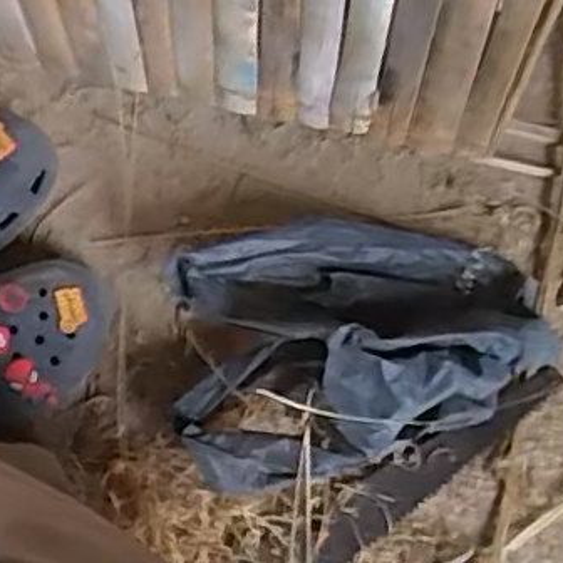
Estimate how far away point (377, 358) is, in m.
0.59
